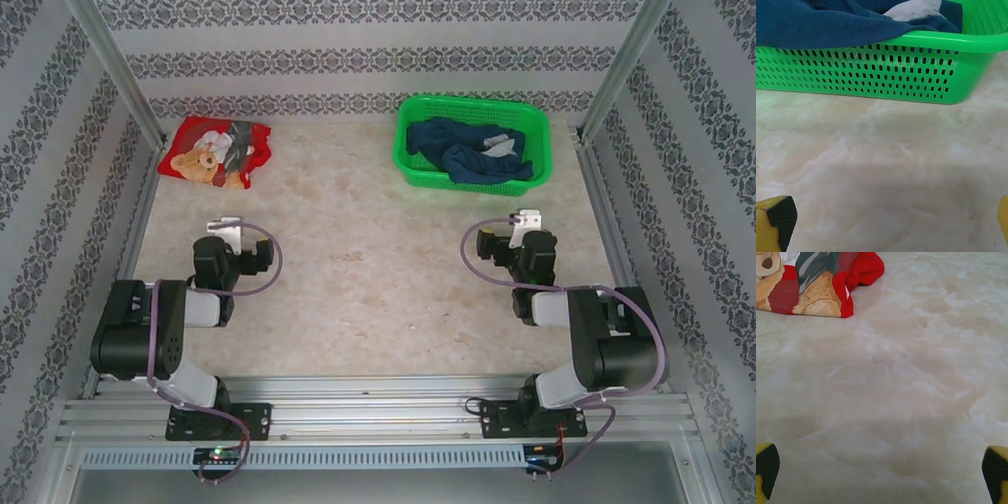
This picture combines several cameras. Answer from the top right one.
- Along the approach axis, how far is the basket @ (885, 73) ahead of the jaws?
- 13.7 centimetres
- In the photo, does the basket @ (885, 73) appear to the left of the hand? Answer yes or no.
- yes
